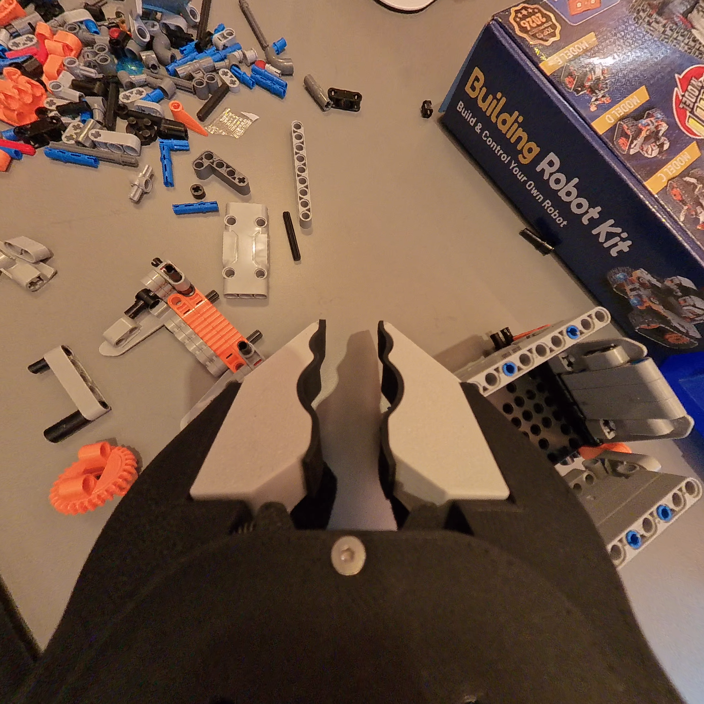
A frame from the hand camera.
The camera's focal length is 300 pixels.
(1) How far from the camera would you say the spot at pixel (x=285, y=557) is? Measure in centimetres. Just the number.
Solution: 4.9
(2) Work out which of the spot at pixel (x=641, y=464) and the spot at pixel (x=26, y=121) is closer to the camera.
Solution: spot at pixel (x=641, y=464)
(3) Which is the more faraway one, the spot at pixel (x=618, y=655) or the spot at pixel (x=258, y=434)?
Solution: spot at pixel (x=258, y=434)
